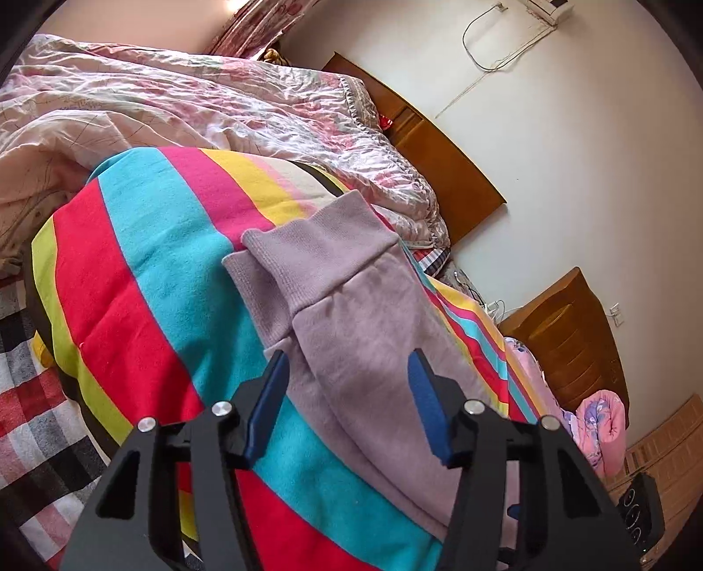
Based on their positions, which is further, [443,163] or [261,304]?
[443,163]

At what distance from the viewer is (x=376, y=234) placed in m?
0.22

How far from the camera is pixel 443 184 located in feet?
4.75

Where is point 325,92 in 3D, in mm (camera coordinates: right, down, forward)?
(-129, -1049, 1164)

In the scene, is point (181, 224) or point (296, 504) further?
point (181, 224)

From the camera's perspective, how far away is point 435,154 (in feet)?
4.59

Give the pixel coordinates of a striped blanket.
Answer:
(145, 281)

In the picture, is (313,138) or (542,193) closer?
(313,138)

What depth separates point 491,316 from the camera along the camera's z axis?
1.39 m

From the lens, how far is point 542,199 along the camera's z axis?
1.25 meters

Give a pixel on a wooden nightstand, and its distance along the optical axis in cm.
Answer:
(571, 338), 126.8 cm

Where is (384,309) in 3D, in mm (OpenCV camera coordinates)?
(24, 15, 188)

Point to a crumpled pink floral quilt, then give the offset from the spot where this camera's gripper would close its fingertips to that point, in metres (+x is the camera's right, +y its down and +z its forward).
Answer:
[197, 110], offset (-0.293, -0.379, 0.246)

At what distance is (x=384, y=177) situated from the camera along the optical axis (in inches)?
45.65

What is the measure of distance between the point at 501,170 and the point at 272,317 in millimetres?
1656

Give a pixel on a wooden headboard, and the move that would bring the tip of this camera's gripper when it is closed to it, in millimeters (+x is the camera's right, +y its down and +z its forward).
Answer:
(439, 162), offset (526, -777, 1278)

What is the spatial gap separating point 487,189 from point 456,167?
22.4cm

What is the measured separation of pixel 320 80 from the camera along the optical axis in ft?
3.78

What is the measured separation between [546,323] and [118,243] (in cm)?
183.5

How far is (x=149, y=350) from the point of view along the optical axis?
0.360 feet

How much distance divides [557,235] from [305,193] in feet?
5.51
